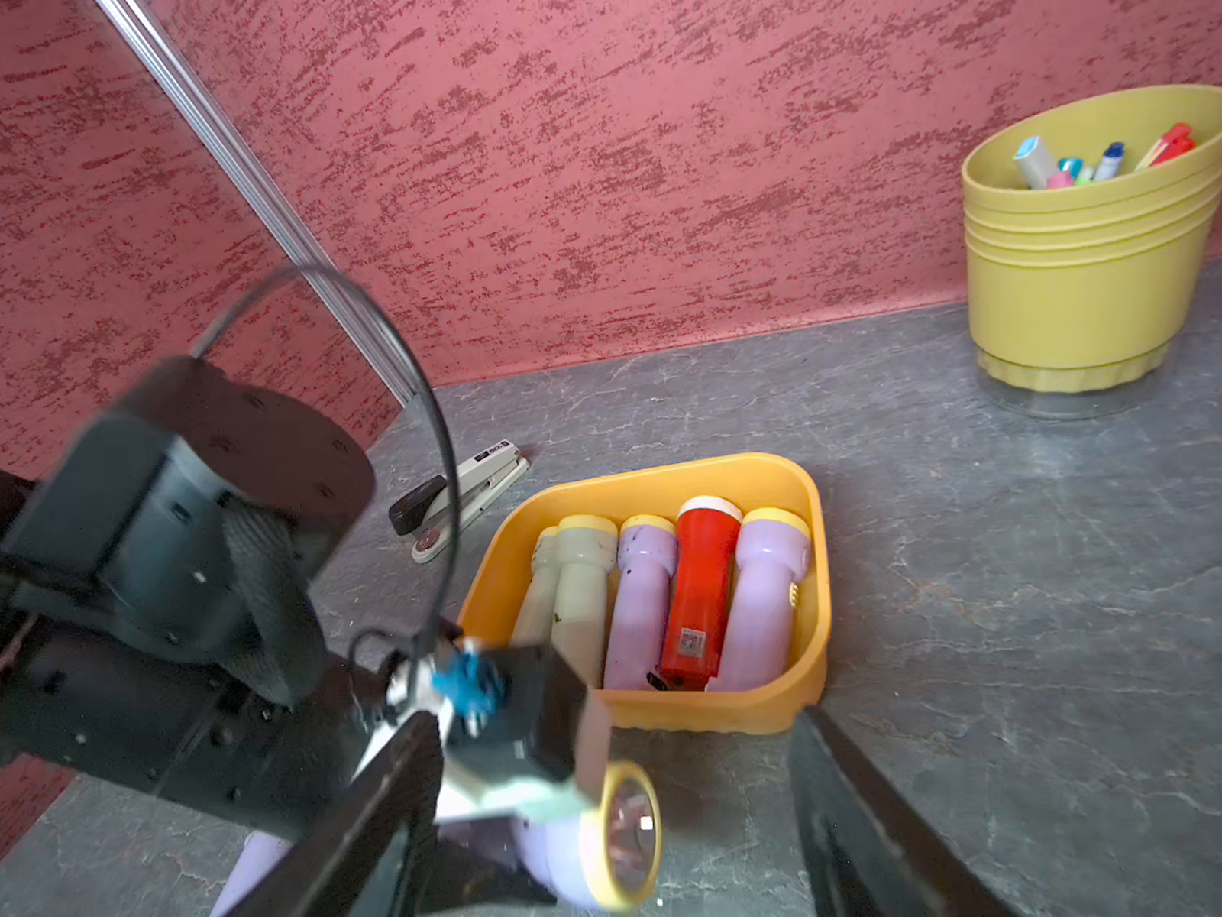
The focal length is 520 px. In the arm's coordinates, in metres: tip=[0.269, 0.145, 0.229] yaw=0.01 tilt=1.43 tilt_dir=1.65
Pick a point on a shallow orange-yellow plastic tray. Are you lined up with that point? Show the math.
Shallow orange-yellow plastic tray: at (725, 711)
Going straight down, the gripper lands: below the image
Gap right in the image ≈ -0.012 m
Gap up in the image ≈ 0.088 m
Image right, in the arm's axes = (cos(yaw), sin(yaw)) = (cos(0.01), sin(0.01)) = (1.000, 0.010)
Image up, in the arm's axes = (-sin(yaw), cos(yaw)) = (-0.010, 1.000)
Move = gap right × image right + gap up × image up = -0.012 × (1.000, 0.010) + 0.088 × (-0.010, 1.000) = (-0.013, 0.088) m
New position = tip + move = (0.269, 0.145) + (-0.013, 0.088) = (0.256, 0.233) m
Length of the move = √((-0.013)² + 0.088²) = 0.089 m
Lined up (within 0.02 m)? 0.089 ≥ 0.02, so no
